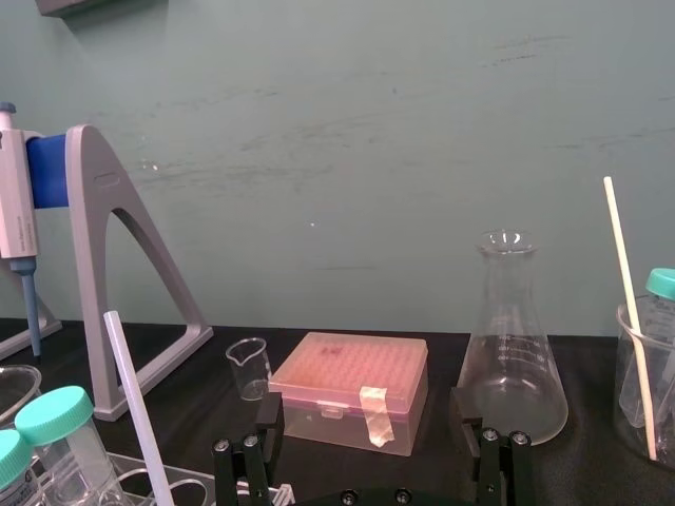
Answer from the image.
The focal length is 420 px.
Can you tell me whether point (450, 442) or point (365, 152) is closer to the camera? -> Point (450, 442)
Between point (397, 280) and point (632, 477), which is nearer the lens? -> Point (632, 477)
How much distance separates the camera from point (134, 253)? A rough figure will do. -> 92 cm
